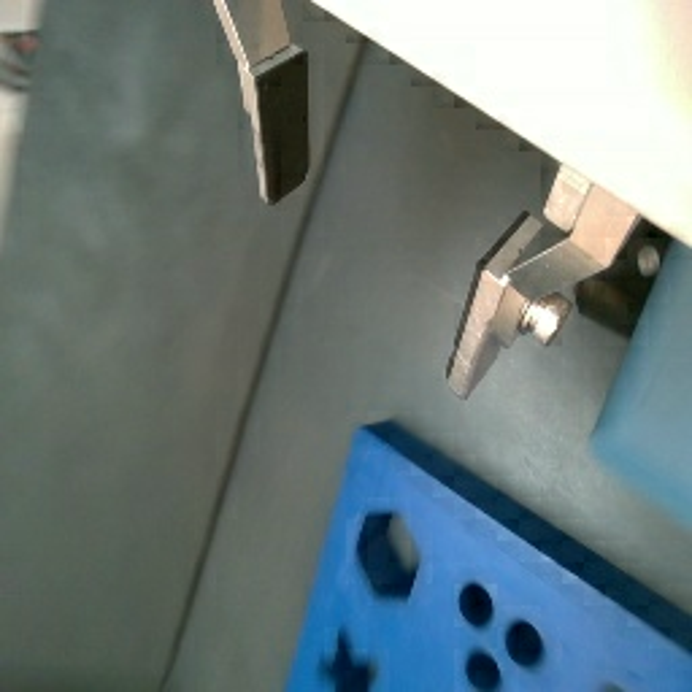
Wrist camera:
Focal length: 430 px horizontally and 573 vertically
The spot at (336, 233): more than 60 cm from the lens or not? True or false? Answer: false
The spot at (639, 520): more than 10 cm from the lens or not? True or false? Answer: true
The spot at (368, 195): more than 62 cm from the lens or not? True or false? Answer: false
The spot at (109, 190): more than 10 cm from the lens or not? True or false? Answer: true
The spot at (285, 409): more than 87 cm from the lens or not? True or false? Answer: false
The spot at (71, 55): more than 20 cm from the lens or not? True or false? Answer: true
